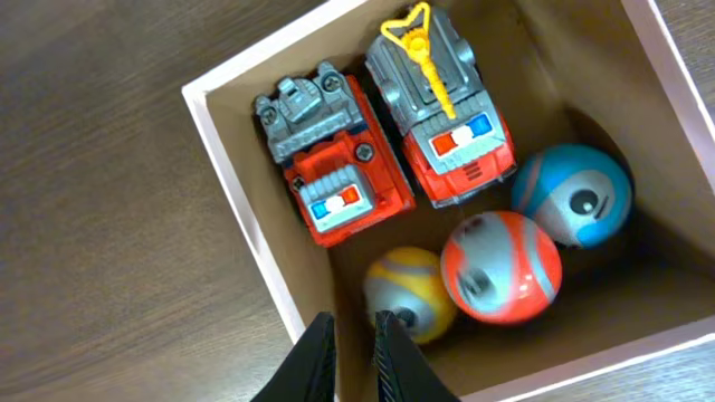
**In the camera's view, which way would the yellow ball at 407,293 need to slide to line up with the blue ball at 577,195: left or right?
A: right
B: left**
A

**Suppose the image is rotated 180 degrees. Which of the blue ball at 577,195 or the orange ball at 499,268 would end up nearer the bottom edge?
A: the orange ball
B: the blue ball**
B

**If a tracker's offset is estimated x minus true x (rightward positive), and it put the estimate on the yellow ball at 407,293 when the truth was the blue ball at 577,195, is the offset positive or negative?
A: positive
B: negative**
B

